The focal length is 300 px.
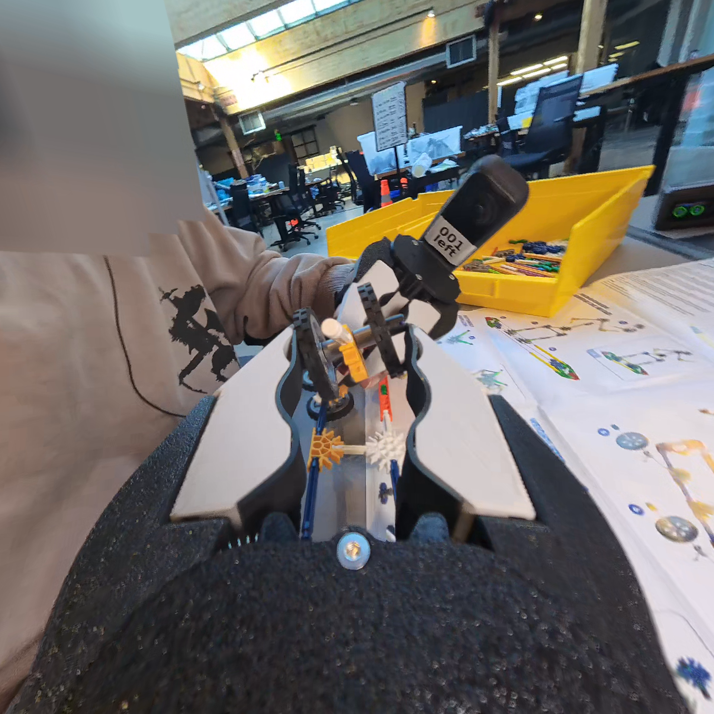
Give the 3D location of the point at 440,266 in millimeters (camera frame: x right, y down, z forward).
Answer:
(74, -80, 265)

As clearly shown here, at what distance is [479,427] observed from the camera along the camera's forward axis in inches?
3.18

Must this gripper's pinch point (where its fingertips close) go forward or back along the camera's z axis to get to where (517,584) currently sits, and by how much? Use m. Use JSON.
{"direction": "back", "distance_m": 0.105}

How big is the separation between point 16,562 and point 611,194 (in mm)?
722

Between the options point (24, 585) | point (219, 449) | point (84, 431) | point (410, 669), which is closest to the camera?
point (410, 669)

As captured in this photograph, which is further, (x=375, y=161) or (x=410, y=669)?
(x=375, y=161)

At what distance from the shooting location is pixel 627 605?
0.049 m

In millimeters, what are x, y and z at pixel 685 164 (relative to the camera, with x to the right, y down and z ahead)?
(3872, -2261, 3526)

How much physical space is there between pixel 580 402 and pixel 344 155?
12.806ft

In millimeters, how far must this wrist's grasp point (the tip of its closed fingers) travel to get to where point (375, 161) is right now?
3138

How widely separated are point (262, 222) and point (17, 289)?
214.30 inches

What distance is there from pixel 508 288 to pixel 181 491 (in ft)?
1.203

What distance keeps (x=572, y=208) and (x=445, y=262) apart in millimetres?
384

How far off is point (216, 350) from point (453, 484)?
32.5 centimetres

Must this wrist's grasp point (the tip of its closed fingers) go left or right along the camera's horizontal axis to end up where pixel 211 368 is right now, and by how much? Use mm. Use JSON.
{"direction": "left", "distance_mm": 156}

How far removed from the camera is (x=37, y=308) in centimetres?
19.4

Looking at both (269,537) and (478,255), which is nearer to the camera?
(269,537)

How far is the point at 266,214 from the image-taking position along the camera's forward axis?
16.366 feet

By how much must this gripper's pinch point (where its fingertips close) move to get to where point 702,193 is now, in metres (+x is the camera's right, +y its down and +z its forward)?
(0.496, -0.220, 0.277)

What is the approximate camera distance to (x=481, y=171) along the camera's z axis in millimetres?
197

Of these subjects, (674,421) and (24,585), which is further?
(674,421)

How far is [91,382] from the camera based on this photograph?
0.212 meters

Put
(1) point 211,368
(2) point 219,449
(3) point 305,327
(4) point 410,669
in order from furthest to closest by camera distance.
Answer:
(1) point 211,368, (3) point 305,327, (2) point 219,449, (4) point 410,669

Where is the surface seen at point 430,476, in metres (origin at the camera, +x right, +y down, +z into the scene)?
(0.017, 0.027, 0.068)

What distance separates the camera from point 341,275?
0.372 meters

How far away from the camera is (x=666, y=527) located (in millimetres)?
157

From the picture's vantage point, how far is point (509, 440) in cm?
7.7
